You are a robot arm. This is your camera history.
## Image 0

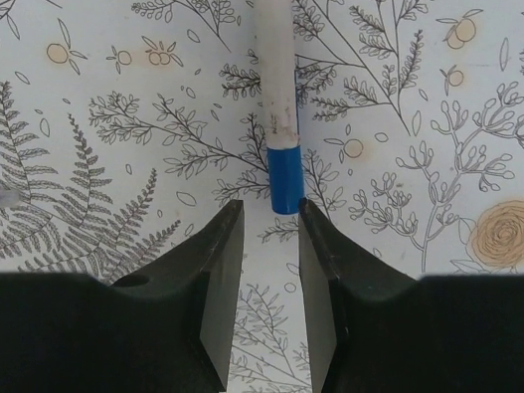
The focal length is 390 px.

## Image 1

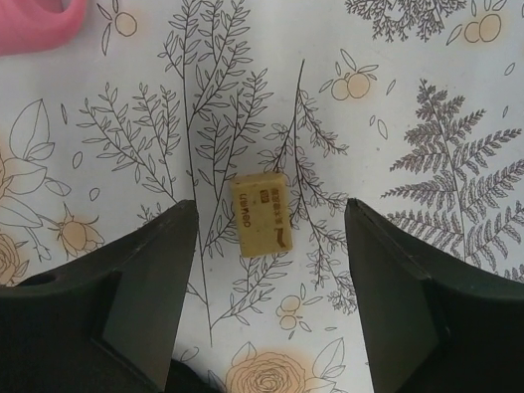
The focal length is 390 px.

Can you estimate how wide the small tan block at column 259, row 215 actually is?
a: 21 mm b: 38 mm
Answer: a
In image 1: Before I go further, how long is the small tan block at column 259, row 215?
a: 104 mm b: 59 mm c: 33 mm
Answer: c
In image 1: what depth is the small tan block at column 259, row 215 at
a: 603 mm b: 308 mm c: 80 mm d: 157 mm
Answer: d
